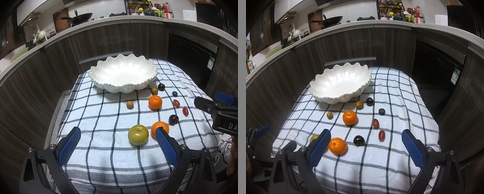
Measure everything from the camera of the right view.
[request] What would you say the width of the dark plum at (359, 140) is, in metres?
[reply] I'd estimate 0.029 m.
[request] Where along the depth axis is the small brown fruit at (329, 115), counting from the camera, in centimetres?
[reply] Close to 29.0 cm.
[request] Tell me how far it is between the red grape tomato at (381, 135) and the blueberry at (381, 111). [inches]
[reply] Just about 3.2 in.
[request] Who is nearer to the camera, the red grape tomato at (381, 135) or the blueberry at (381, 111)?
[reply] That's the red grape tomato.
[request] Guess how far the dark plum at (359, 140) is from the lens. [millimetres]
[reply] Estimated at 215 mm.
